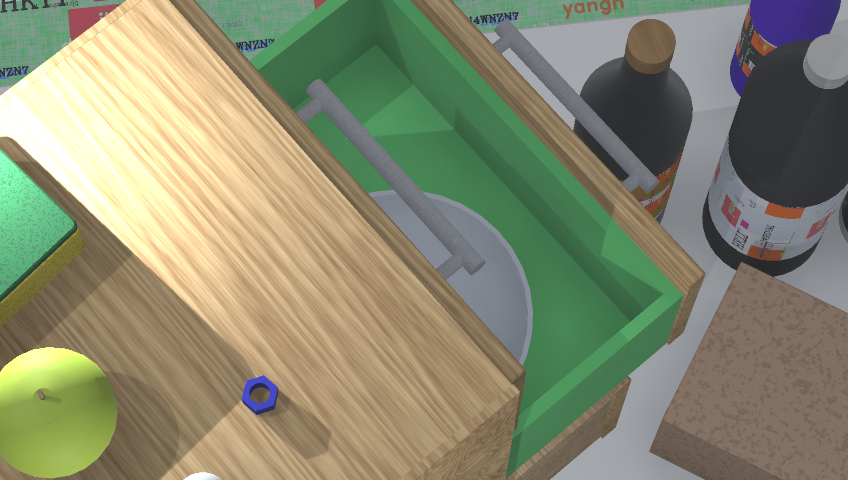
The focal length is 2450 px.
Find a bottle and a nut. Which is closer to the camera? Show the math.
Bottle: pixel (782, 159), depth ≈ 156.2 cm
Nut: pixel (258, 384), depth ≈ 120.5 cm
Depths: 120.5 < 156.2
Closer: nut
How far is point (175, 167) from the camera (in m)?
1.247
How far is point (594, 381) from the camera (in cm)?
141.1
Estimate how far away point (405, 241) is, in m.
1.242
